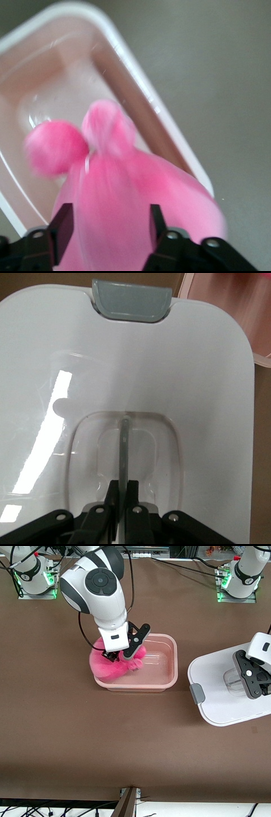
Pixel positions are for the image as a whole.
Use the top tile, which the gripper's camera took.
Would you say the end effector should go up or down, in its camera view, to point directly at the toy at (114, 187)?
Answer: Go up.
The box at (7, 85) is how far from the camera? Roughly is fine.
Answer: 36 centimeters, roughly.
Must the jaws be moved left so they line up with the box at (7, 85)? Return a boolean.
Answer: True
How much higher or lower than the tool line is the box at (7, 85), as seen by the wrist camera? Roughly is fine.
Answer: Around 12 centimeters up, I think.
